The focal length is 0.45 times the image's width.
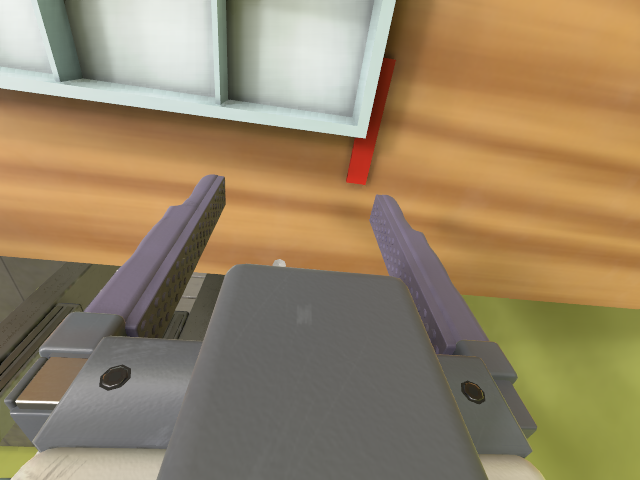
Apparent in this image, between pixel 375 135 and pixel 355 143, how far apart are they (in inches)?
0.63

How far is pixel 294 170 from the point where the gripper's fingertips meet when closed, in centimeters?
8.6

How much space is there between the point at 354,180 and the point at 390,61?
0.086m

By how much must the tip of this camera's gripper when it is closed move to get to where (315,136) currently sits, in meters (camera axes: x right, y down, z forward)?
(0.007, -0.057, 0.065)

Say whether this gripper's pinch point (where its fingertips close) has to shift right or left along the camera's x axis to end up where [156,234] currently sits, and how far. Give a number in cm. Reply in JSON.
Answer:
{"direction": "left", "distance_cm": 4.7}

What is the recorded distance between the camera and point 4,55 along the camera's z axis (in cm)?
19.2

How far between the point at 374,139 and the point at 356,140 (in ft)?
0.045

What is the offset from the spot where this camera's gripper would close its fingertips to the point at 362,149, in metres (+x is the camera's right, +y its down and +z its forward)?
(0.043, -0.048, 0.067)

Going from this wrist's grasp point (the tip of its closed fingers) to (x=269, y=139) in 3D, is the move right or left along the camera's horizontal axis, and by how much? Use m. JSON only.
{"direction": "left", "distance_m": 0.028}

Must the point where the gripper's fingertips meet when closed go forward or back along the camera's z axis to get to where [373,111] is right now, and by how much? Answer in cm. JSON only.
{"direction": "forward", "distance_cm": 5.2}

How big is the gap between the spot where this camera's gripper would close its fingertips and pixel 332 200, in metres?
0.098

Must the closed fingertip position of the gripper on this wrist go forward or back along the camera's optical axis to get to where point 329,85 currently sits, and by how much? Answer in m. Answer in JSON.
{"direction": "forward", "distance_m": 0.041}

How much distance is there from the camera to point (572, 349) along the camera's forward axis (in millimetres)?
672

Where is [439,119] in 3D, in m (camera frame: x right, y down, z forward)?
(0.090, -0.091, 0.228)

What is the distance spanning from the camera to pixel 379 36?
0.171m

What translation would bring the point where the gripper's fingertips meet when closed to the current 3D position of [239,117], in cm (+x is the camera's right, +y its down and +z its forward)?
(-4.1, -5.5, 2.5)

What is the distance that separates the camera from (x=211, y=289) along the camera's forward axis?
655 millimetres

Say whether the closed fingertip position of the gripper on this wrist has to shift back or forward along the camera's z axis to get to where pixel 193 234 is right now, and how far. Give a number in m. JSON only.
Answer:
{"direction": "back", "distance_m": 0.054}

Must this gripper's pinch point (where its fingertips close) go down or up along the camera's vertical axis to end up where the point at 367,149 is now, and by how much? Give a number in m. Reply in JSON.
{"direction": "up", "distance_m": 0.048}

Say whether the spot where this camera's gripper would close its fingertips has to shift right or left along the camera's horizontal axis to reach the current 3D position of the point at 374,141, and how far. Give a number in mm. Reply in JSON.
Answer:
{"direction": "right", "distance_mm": 52}
